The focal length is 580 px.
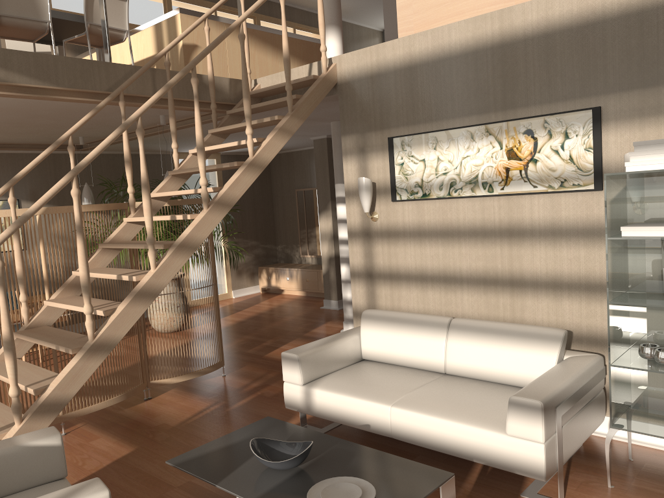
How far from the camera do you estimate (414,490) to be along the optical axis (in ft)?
8.12

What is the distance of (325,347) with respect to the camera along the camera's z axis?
12.8 feet

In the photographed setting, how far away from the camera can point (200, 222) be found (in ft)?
12.1

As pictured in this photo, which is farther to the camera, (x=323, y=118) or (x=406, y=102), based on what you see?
(x=323, y=118)

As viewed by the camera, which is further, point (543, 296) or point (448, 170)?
point (448, 170)

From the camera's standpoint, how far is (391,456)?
281cm

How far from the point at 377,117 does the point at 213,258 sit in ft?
6.40

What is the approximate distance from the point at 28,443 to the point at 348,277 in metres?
4.27

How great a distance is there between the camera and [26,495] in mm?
2466

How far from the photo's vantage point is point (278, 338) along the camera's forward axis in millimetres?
6604

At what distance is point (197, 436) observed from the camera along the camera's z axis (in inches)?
156

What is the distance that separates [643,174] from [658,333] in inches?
33.2

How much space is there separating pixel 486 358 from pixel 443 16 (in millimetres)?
2459

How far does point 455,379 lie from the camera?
3.58 metres

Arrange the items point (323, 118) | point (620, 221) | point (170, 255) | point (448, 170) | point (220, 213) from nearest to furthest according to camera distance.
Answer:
point (620, 221), point (170, 255), point (220, 213), point (448, 170), point (323, 118)

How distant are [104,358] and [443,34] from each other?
3.03m

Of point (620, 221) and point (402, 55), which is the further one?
point (402, 55)

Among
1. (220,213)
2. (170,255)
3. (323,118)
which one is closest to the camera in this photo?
(170,255)

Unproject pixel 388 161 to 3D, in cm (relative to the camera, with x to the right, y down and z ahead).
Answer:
(43, -67, 442)

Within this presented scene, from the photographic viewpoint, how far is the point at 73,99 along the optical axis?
415cm

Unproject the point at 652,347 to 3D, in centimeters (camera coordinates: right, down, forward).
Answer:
(161, 50, 290)

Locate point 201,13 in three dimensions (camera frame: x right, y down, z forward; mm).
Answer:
(-1398, -2515, 6153)

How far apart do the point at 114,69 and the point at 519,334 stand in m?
3.47
